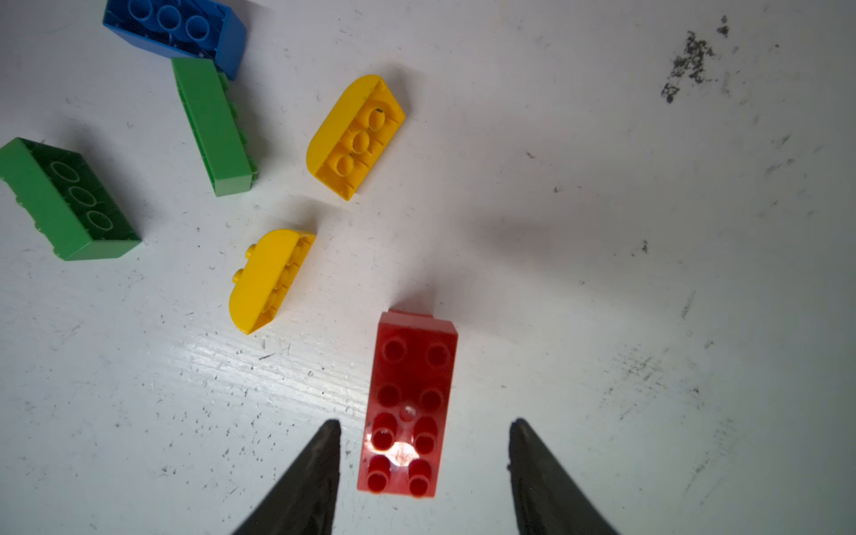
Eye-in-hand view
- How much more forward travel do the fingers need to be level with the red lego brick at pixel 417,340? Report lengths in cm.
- 3 centimeters.
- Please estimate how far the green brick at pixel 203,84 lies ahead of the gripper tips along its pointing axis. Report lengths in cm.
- 13 centimeters.
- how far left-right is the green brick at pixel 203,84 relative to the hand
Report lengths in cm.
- 13 centimeters left.
